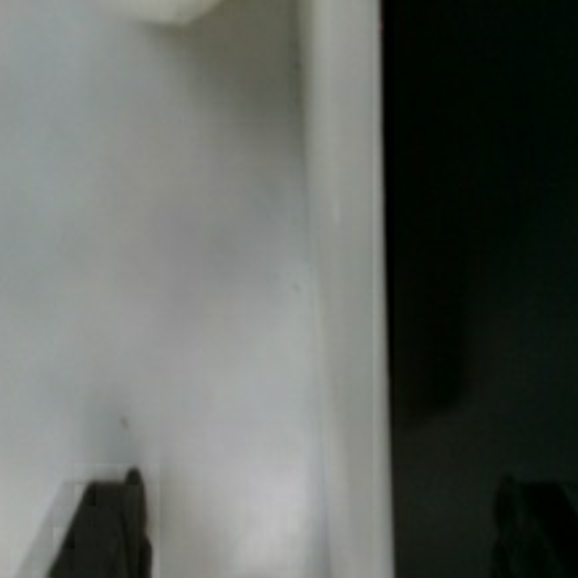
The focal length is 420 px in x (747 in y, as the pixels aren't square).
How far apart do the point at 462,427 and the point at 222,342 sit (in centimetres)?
4.9

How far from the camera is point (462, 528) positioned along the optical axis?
90mm

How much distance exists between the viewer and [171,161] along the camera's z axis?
0.252 feet

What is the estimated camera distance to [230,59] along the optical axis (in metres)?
0.076

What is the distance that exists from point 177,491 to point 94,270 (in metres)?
0.030

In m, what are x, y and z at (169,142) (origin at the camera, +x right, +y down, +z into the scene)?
(-0.022, -0.015, 0.076)

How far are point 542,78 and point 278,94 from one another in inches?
1.94

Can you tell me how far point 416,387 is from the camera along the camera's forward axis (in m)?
0.083

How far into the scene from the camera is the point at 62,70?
0.072 meters

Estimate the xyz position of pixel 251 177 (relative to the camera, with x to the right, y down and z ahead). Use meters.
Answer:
(-0.007, -0.012, 0.079)

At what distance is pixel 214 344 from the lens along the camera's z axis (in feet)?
0.274

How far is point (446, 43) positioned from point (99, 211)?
0.208 ft

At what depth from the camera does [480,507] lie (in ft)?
0.293

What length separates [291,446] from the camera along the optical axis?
90mm

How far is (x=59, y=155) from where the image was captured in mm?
74

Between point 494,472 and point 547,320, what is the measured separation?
20mm

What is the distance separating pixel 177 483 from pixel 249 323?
24mm

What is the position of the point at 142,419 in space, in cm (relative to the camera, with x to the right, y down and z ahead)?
(-2.9, 1.5, 8.4)
